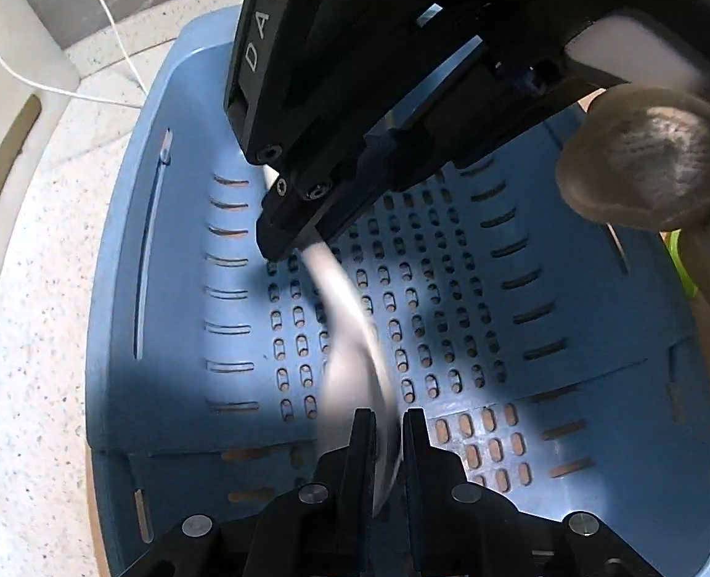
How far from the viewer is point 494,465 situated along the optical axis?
137 mm

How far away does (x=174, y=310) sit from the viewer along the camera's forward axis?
5.23 inches

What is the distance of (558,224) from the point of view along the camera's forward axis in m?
0.145

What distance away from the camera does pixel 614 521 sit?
0.353ft

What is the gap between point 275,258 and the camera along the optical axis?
0.453ft

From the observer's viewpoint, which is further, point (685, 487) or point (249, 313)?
point (249, 313)

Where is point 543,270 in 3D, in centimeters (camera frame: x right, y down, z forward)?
(8.6, -0.9, 15.9)

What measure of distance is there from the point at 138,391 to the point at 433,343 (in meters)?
0.118

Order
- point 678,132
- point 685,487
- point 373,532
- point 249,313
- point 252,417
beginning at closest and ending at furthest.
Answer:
point 678,132 < point 685,487 < point 373,532 < point 252,417 < point 249,313

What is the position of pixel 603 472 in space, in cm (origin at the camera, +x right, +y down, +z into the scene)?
(10.2, 7.5, 11.9)

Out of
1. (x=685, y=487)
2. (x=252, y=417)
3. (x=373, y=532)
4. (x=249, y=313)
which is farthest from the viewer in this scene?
(x=249, y=313)

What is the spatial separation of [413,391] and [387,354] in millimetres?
19

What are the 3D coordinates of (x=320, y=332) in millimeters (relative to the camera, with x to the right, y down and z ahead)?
(-15, 19, 165)

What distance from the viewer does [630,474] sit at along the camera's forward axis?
4.00 inches

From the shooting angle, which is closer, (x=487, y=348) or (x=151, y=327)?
(x=151, y=327)

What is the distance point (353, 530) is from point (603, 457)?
0.382 feet

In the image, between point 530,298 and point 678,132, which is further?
point 530,298

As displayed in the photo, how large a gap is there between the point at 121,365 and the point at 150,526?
0.157ft

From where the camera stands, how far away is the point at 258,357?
0.161m

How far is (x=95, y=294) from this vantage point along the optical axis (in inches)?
3.84

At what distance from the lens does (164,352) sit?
0.120 m

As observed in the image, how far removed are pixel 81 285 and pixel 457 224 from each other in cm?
22.2

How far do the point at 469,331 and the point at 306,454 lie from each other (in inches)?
3.46
